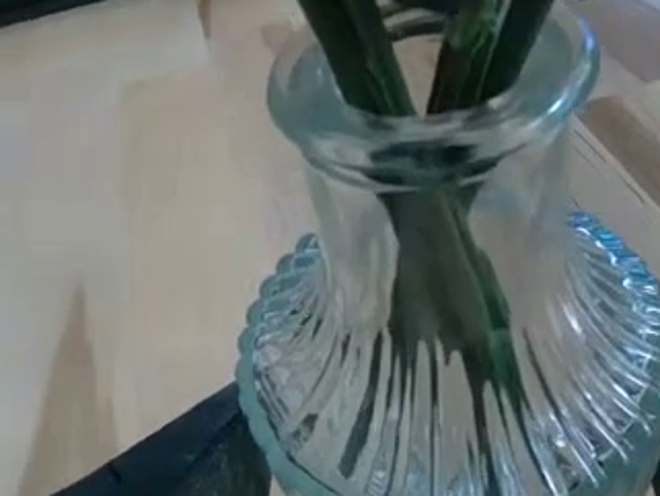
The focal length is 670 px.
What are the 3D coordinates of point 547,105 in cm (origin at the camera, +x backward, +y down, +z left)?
(-6.3, -1.4, -2.1)

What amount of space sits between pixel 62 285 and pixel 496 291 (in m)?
0.198

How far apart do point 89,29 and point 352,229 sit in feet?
1.168

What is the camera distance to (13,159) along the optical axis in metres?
0.301

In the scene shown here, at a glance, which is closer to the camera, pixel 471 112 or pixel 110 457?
pixel 471 112

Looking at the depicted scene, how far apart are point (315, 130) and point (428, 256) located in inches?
0.68

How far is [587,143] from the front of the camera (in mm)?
238

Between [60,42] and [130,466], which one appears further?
[60,42]

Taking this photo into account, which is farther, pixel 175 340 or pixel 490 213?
pixel 175 340

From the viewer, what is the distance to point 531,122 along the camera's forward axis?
63 mm

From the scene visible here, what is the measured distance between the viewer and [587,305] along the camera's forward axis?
7.8 centimetres

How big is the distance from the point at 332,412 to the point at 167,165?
0.702 feet

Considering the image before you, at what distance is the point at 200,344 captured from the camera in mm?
207

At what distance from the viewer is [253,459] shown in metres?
0.092

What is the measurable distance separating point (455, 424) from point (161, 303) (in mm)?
164

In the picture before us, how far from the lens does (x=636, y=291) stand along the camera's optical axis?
0.272 ft

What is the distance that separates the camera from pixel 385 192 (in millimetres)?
66

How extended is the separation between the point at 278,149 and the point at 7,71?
0.178 metres

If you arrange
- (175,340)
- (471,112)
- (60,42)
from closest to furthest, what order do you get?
(471,112) < (175,340) < (60,42)

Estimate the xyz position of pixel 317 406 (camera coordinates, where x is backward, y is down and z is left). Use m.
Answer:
(-0.082, 0.019, 0.001)

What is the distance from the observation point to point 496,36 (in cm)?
6.2

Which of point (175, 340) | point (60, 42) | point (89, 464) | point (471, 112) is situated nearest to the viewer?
point (471, 112)

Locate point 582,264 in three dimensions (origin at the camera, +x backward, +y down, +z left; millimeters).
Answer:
(-78, 2, -31)
